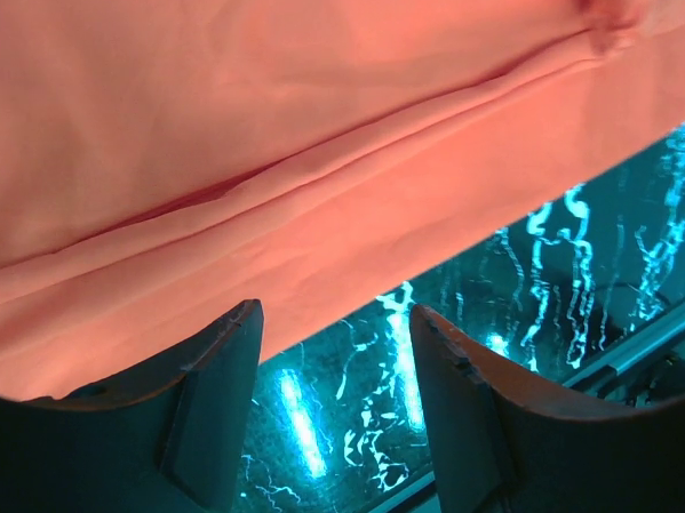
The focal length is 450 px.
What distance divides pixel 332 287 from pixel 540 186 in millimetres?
160

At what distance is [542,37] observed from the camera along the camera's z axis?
253 millimetres

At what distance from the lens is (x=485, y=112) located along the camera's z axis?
0.246 meters

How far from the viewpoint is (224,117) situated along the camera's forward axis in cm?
19.1

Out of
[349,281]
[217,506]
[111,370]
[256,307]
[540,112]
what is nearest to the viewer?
[217,506]

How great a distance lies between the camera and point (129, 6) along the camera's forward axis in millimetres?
163

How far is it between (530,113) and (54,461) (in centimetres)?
29.1

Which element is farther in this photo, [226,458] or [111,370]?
[111,370]

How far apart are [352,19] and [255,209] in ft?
0.322

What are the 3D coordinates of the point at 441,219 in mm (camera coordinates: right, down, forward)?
(60, -22, 270)

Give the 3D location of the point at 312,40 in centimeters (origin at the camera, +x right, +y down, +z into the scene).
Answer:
(-1.3, -9.7, 19.8)

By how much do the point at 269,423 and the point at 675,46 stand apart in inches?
14.57

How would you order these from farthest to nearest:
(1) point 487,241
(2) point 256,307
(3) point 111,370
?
(1) point 487,241 > (3) point 111,370 > (2) point 256,307

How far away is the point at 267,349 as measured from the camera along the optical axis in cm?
24.2

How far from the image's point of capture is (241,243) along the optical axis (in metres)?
0.213

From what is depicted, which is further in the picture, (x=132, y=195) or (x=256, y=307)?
(x=132, y=195)

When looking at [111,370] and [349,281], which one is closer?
[111,370]

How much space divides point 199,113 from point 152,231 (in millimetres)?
54

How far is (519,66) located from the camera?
0.248m

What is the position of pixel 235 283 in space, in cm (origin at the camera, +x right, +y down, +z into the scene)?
(-5.4, 1.4, 22.3)

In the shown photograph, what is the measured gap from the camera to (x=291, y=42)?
0.636 ft

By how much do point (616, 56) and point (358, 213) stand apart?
19.0 cm

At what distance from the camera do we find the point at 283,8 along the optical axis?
188mm
